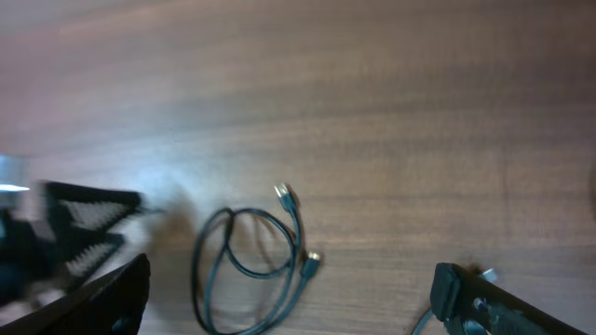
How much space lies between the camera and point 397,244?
31.1cm

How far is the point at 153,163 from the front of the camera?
401 mm

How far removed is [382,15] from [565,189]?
0.914ft

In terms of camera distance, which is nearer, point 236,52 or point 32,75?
point 236,52

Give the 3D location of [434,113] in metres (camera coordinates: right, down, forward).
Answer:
(0.156, -0.060, 0.336)

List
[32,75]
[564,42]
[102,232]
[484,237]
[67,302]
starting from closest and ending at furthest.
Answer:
[67,302] → [102,232] → [484,237] → [564,42] → [32,75]

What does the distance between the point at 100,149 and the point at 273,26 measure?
0.300 m

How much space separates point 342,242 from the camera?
0.323m

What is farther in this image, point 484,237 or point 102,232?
point 484,237

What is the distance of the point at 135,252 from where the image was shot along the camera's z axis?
37.3 centimetres

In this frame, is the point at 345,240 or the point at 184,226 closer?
the point at 345,240

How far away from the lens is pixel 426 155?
1.071ft

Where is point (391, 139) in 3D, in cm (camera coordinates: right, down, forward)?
(10.9, -3.1, 33.9)

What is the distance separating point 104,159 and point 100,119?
0.066 m

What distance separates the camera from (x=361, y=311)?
0.302m

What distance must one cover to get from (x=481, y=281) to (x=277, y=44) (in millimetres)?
388

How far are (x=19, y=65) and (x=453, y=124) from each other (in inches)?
26.92

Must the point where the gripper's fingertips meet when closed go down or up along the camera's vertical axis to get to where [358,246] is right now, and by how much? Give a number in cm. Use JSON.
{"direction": "down", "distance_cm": 4.9}

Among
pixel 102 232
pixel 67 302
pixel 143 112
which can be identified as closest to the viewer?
pixel 67 302

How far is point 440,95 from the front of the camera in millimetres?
340

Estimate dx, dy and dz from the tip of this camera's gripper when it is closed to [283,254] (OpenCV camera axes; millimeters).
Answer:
(-12, 62, 238)

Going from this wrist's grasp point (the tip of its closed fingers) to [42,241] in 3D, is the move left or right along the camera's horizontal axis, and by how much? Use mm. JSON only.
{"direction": "left", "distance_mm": 195}

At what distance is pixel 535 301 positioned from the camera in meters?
0.273

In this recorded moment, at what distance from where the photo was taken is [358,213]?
0.327 metres

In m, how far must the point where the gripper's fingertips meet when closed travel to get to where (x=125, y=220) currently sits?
0.230

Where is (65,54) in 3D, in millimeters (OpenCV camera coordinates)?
(-380, -186, 495)

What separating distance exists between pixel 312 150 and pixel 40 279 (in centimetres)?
27.0
